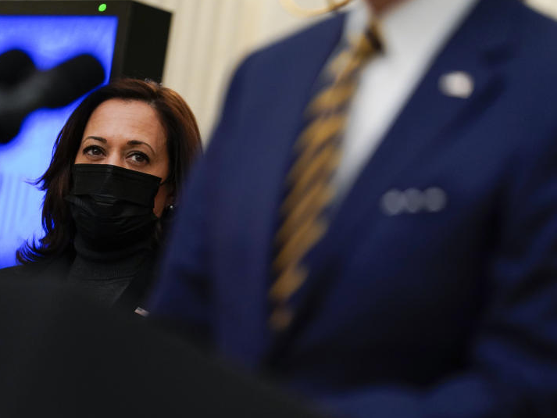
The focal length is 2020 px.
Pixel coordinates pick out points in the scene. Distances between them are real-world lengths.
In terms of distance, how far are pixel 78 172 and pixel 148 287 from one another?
1.48ft

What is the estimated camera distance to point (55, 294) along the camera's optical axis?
1.02 meters

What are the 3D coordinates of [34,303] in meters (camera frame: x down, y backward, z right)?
(0.05, -0.99, -0.12)

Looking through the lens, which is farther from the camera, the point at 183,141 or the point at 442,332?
the point at 183,141

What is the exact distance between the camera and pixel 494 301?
175 cm

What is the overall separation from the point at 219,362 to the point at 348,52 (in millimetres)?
997

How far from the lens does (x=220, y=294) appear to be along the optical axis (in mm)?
2014

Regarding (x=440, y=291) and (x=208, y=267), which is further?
(x=208, y=267)

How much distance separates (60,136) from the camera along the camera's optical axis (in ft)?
20.8

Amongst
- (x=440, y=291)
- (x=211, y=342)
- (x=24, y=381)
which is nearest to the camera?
(x=24, y=381)

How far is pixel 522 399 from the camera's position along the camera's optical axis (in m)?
1.67

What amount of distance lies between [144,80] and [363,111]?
446 cm

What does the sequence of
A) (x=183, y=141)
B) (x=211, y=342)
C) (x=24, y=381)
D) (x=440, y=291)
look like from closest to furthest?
(x=24, y=381), (x=440, y=291), (x=211, y=342), (x=183, y=141)

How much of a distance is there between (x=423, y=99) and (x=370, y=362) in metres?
0.25

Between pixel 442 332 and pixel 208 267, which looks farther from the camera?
pixel 208 267

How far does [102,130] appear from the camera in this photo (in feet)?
20.4

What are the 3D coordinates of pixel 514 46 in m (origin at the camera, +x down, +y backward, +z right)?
(-0.15, -1.93, 0.22)

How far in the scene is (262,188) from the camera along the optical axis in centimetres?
194

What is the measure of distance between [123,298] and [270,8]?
150 inches

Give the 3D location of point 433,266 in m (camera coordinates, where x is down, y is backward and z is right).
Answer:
(0.05, -1.76, 0.13)

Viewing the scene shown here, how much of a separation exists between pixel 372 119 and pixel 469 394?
13.9 inches

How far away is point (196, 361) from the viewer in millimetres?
1084

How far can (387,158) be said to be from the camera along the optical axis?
1.82 meters
